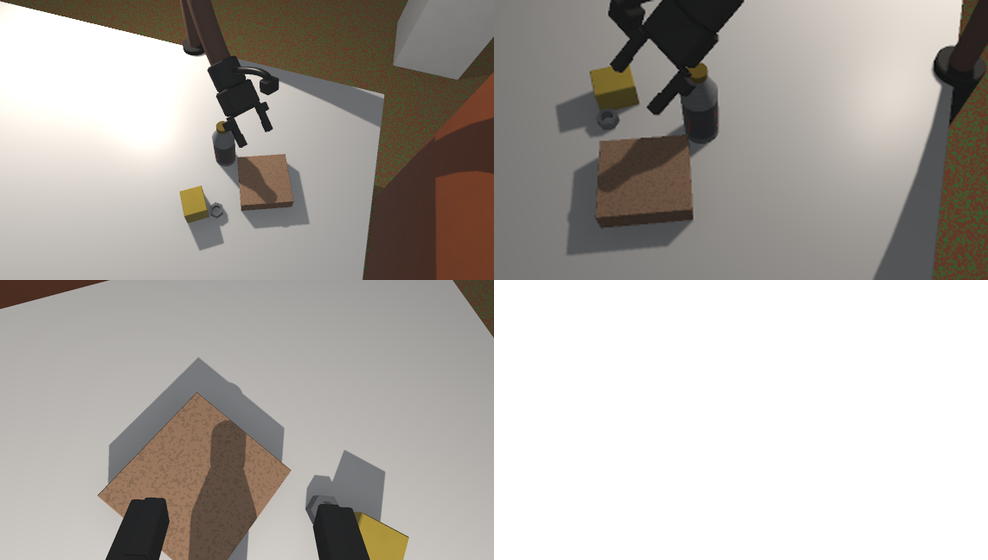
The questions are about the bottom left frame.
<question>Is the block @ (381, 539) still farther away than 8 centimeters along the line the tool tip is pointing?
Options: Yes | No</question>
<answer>Yes</answer>
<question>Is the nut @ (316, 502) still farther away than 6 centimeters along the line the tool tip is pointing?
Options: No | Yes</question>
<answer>Yes</answer>
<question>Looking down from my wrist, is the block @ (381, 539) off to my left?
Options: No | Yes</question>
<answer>No</answer>
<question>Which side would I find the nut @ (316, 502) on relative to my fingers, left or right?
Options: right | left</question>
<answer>right</answer>
